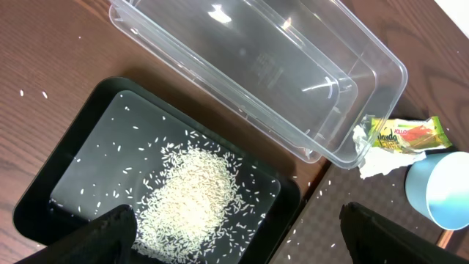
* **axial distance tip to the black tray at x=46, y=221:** 120 mm
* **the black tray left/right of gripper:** left
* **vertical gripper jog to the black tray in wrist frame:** 132 mm down
